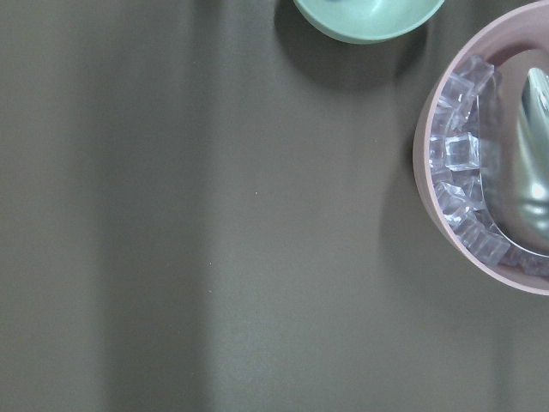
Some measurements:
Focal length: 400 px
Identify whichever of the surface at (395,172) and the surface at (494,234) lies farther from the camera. surface at (395,172)
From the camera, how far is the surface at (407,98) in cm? 34.9
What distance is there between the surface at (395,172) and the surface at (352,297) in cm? 11.8
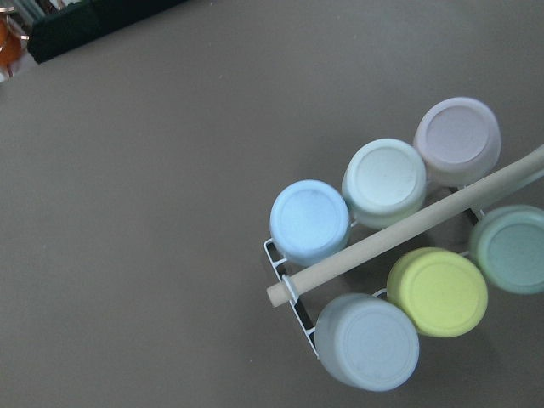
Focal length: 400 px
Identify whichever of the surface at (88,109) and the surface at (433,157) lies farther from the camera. surface at (88,109)
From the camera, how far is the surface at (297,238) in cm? 29.3
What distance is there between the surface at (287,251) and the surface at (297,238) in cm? 1.2
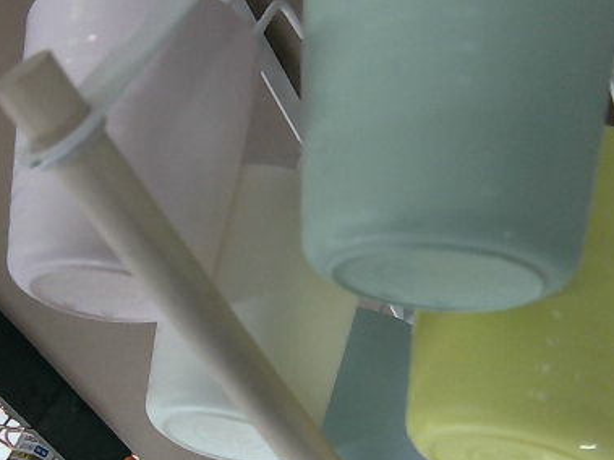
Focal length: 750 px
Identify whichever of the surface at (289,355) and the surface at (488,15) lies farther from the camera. surface at (289,355)
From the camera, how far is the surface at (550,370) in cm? 17.4
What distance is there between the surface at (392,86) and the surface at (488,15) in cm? 2.1
